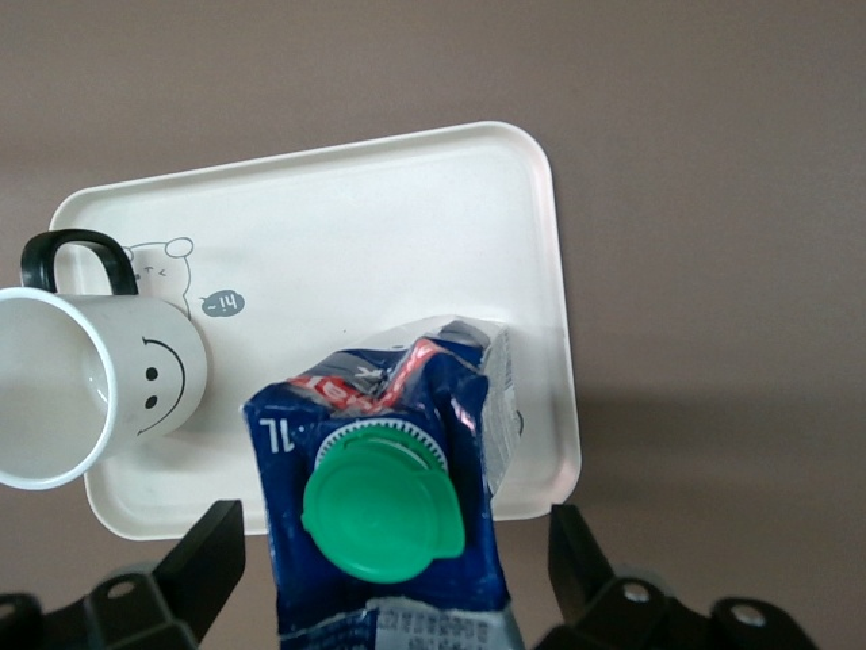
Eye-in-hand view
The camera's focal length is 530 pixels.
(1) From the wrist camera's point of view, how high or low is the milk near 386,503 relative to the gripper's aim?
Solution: 3.0 cm up
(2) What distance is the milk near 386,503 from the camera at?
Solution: 10.8 cm
